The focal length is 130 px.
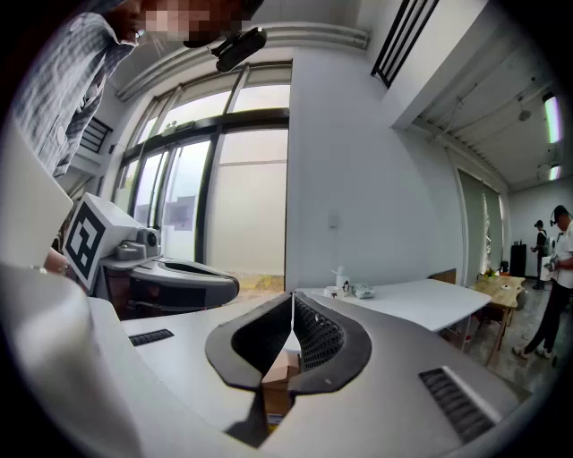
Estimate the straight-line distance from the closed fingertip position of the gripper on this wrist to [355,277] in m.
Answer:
1.063

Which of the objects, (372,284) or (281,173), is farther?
(281,173)

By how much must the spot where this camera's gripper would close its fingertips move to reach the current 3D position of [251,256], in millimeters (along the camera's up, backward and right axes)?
(-246, -1261, -410)

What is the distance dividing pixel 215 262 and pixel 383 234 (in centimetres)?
169.3

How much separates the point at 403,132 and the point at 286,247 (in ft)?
6.145

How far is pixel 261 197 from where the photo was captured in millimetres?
1431

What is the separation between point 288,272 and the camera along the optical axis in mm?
986

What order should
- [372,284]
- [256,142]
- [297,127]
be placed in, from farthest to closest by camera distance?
[256,142] > [297,127] > [372,284]

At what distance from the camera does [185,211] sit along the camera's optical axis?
4.599 feet

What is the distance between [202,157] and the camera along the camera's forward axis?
149.6cm

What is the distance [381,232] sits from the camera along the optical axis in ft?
3.307

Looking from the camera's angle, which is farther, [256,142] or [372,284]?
[256,142]

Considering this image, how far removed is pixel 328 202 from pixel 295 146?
23.26 inches

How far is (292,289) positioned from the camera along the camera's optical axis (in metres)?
0.971

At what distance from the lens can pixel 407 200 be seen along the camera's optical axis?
1.035 meters

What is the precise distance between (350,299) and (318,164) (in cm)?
104.5

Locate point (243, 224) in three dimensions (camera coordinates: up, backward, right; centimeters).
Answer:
(4.0, -140.5, -50.4)

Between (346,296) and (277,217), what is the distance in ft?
3.152

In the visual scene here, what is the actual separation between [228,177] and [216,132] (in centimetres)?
74.2

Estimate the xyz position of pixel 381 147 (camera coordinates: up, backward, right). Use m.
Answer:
(0.820, -1.104, 0.921)

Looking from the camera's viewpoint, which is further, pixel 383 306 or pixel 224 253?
pixel 224 253

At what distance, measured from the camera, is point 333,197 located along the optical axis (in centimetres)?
105.6

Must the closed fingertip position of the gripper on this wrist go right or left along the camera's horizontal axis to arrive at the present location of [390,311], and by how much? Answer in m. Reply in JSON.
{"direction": "right", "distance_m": 0.473}

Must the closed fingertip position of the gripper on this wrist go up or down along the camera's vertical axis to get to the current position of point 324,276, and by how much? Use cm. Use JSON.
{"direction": "down", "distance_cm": 32.2}

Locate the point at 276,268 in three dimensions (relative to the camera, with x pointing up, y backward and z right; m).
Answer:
(-0.420, -1.344, -0.151)

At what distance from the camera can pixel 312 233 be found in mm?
1029

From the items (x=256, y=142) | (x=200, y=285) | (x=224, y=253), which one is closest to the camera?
(x=200, y=285)
